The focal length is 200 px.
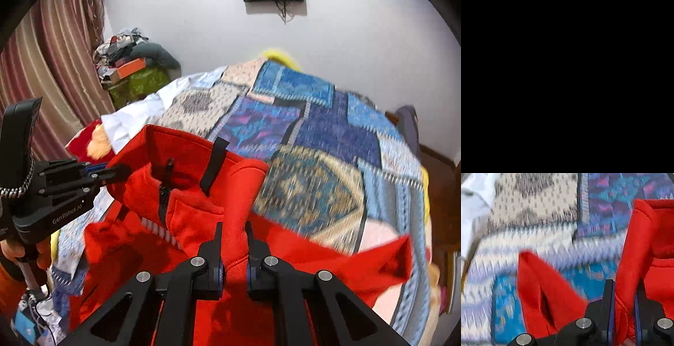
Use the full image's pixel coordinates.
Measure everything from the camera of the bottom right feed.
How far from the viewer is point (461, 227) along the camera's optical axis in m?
0.440

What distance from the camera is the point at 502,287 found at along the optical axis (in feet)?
1.034

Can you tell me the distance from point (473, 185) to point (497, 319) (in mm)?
455

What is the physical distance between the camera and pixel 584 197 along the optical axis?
15.70 inches

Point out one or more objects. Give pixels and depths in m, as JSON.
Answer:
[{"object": "patchwork bed", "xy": [567, 184], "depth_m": 0.423}]

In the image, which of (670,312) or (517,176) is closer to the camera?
(670,312)

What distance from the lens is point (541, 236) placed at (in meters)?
0.369

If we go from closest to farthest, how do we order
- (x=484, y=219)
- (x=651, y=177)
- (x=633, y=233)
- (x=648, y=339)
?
(x=648, y=339), (x=633, y=233), (x=651, y=177), (x=484, y=219)

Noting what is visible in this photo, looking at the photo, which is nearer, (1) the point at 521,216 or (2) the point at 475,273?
(2) the point at 475,273

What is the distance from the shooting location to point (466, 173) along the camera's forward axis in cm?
134.3

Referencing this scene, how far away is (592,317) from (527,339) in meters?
0.031

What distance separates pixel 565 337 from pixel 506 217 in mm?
388

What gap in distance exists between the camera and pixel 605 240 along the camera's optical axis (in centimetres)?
30.1

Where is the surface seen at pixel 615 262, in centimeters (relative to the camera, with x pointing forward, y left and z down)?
(27.9, -7.0, 0.5)

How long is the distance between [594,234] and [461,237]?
0.326 metres

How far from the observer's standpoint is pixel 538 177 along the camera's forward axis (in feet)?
1.464

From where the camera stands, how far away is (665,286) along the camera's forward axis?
0.391 feet

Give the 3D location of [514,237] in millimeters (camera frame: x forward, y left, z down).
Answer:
(383, 109, -42)
